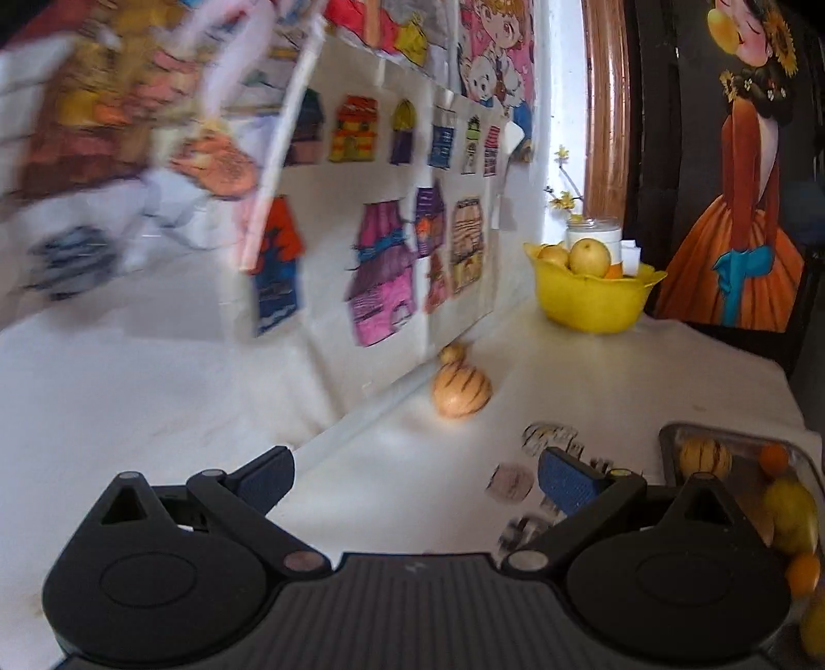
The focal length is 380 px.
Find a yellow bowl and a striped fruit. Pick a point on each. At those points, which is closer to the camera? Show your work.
Yellow bowl: pixel (582, 303), depth ≈ 46.2 cm
Striped fruit: pixel (462, 389), depth ≈ 31.2 cm
Depths: 31.2 < 46.2
Answer: striped fruit
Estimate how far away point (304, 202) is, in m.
0.20
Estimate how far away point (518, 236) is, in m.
0.52
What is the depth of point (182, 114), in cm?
12.8
